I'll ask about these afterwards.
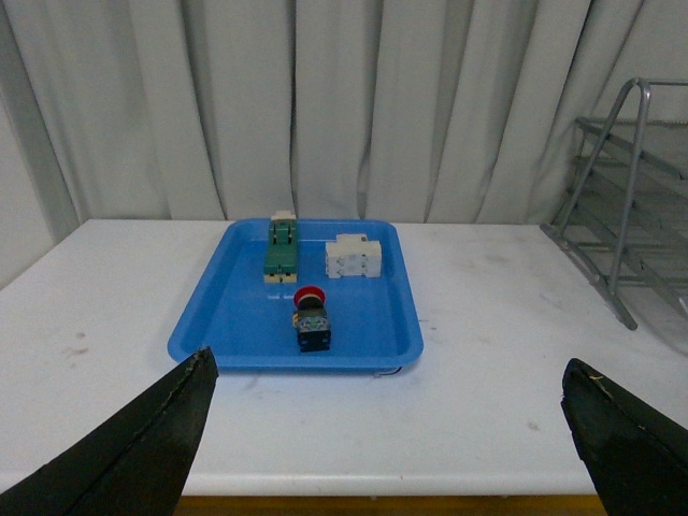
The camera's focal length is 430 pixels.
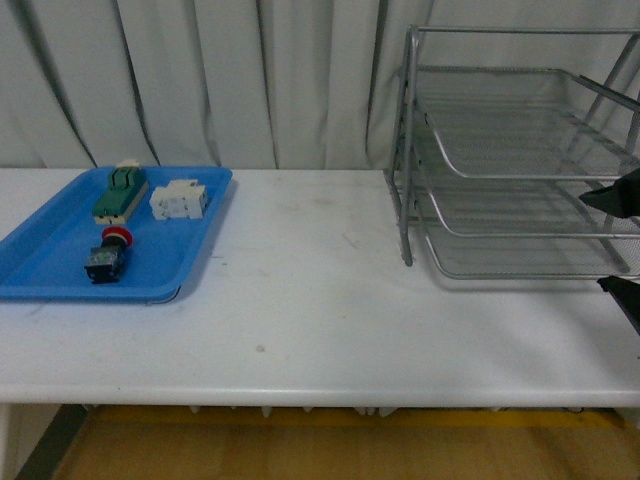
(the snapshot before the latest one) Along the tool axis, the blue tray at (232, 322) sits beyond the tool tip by 33.6 centimetres.
